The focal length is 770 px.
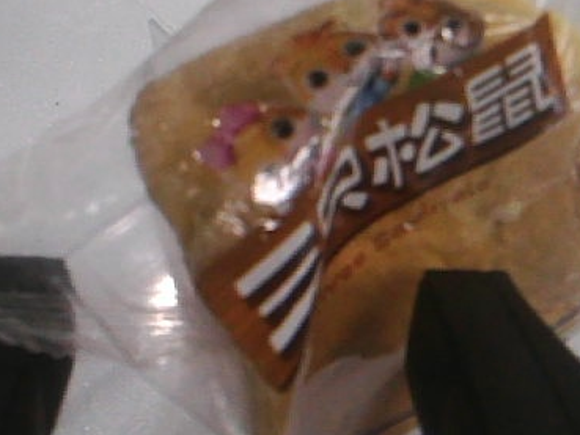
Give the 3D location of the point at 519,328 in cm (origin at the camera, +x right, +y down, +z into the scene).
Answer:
(2.8, 1.3, 9.8)

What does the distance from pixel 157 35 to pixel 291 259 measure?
0.893 ft

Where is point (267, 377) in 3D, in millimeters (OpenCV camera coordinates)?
(-3, 21, 106)

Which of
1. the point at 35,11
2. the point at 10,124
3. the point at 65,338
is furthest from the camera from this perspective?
the point at 35,11

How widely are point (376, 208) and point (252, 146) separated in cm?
2.1

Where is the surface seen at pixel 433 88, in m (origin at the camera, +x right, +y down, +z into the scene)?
(0.020, -0.018, 0.107)

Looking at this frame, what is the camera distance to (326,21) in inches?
4.37

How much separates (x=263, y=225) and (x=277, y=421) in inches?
1.18

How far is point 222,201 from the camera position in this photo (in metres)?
0.10

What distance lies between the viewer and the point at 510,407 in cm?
8.5

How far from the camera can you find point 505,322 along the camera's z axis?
0.10 meters

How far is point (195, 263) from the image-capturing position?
10.3 centimetres

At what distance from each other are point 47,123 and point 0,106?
0.078 ft

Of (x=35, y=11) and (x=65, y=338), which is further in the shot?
(x=35, y=11)

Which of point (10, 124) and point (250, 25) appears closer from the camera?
point (250, 25)

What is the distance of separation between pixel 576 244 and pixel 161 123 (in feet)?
0.25

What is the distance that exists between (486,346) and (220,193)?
3.8 centimetres

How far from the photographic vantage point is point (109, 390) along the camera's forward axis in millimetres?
265

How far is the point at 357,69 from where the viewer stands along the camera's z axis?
10.5 centimetres

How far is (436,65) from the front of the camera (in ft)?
0.35

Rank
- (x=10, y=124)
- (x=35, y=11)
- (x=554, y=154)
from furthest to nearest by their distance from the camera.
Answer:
(x=35, y=11) → (x=10, y=124) → (x=554, y=154)

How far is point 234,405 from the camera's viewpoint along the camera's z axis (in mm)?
116
